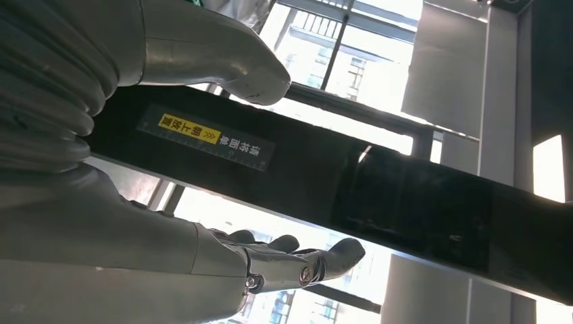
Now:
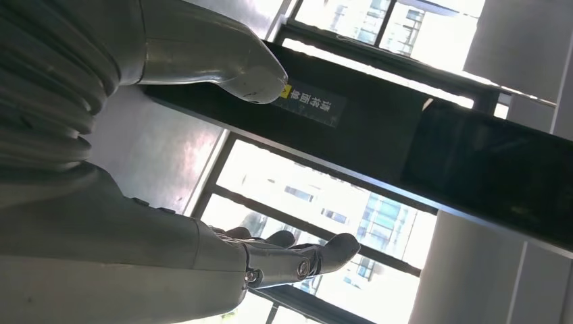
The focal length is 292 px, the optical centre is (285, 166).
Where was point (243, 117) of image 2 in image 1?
[171, 164]
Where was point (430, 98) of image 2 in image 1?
[356, 142]
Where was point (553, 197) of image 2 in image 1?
[468, 229]
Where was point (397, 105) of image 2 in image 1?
[324, 148]
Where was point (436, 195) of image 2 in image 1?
[367, 234]
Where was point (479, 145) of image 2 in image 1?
[401, 183]
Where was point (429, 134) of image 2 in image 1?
[355, 175]
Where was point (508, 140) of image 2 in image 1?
[425, 177]
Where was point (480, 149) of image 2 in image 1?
[402, 187]
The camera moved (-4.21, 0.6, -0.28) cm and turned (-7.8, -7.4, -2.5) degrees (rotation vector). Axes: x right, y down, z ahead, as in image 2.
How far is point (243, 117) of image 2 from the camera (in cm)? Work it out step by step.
Match in image 1: (171, 164)
Lens distortion: small
Corrected for the turn = (171, 164) rotated by (7.8, 7.4, 2.5) degrees = (213, 121)
Shift in x = 213 - 243 = -30 px
Pixels from centre = 213 - 285 = -72 px
Depth = (focal length × move right - pixels from centre × move ahead) / shift = (292 × (-4.21) - (-72) × (-0.28)) / (-30) = (-1229.32 - 20.16) / (-30) = -1249.48 / (-30) = 41.6 cm
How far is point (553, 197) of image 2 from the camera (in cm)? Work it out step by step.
Match in image 1: (468, 229)
Lens distortion: small
Corrected for the turn = (468, 229) rotated by (7.8, 7.4, 2.5) degrees = (518, 202)
Shift in x = 518 - 553 = -35 px
Pixels from centre = 518 - 285 = 233 px
Depth = (focal length × move right - pixels from centre × move ahead) / shift = (292 × (-4.21) - 233 × (-0.28)) / (-35) = (-1229.32 - (-65.24)) / (-35) = -1164.08 / (-35) = 33.3 cm
